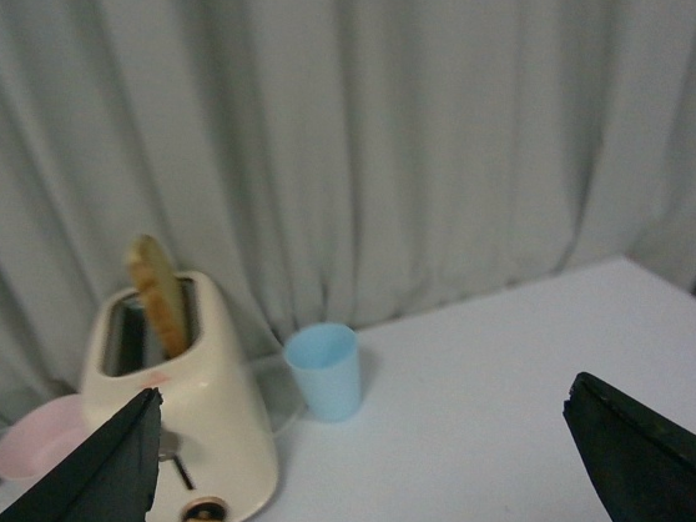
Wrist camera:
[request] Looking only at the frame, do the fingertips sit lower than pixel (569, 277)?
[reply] Yes.
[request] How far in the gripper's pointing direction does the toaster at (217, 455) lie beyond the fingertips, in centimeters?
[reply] 20.0 centimeters.
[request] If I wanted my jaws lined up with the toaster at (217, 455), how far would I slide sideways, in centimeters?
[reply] Left by 7.7 centimeters.
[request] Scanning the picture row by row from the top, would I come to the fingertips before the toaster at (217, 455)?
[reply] Yes.
